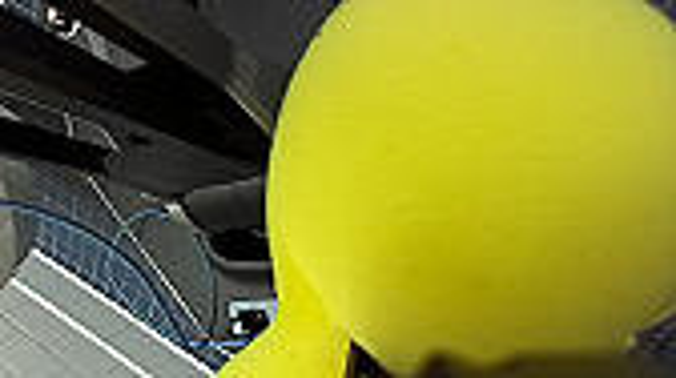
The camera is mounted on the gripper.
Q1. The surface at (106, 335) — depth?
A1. 92.7 centimeters.

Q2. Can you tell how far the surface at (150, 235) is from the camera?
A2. 46.9 centimeters.

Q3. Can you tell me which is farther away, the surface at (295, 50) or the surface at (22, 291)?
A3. The surface at (22, 291).

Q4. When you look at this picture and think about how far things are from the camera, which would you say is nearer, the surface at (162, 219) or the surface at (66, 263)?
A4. The surface at (162, 219).

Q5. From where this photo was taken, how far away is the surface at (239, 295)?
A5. 43.4 centimeters.

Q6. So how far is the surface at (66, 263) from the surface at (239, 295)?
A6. 93.1 centimeters.

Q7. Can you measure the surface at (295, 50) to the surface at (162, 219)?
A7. 27.2 centimeters.

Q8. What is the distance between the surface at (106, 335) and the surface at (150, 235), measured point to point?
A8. 66.2 centimeters.

